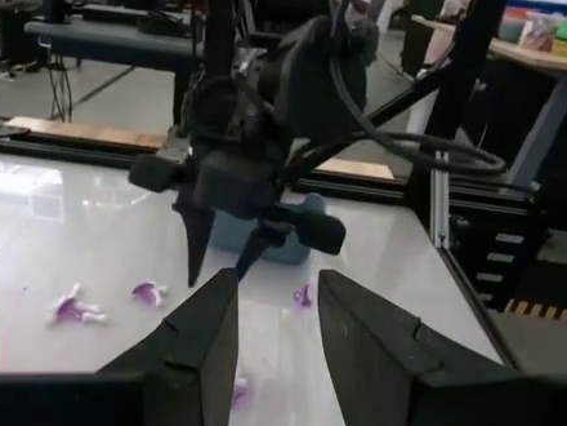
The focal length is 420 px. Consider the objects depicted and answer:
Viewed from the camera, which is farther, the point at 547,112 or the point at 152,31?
the point at 547,112

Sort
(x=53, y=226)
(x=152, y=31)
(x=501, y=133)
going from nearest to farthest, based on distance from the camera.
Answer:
1. (x=53, y=226)
2. (x=152, y=31)
3. (x=501, y=133)

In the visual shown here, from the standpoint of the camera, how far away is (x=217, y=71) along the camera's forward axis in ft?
1.908

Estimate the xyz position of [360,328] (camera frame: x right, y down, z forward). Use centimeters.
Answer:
(1.4, 2.1, 7.9)

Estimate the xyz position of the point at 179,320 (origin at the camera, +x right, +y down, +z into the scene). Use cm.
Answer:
(-1.9, 1.9, 7.3)

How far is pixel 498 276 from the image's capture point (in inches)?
30.89

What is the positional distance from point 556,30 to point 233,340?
2.555 m

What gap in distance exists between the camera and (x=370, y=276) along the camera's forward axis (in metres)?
0.537

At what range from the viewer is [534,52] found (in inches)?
83.97

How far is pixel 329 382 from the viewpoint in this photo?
1.257 feet

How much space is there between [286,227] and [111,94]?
11.764 ft

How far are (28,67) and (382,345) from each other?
4700 millimetres

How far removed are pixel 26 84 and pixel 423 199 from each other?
3.954 m

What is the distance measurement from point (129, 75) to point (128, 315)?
413.5cm

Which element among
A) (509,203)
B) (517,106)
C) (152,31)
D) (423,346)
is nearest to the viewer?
(423,346)

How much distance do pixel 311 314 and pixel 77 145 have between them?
51.6cm

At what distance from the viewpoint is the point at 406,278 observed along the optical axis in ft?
1.805

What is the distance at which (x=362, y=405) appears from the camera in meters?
0.079

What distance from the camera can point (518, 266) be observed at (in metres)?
0.775

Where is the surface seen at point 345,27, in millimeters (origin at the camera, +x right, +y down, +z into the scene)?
(38, -116, 266)

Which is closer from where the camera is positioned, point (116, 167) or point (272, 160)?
point (272, 160)

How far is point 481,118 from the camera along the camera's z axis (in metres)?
3.088
